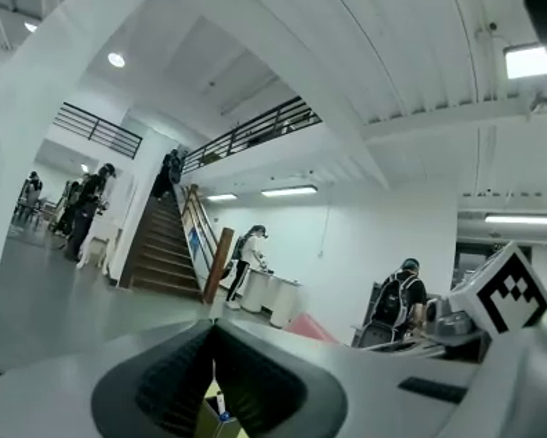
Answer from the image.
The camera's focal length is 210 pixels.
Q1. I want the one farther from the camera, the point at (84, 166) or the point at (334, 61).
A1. The more distant is the point at (84, 166).

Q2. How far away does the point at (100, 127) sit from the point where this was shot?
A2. Maybe 4.10 m.

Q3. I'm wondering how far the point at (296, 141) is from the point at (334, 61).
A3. Somewhere around 1.33 m.

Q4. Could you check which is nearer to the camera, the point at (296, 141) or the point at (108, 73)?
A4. The point at (296, 141), I think.

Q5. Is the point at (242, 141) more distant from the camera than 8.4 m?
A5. nope

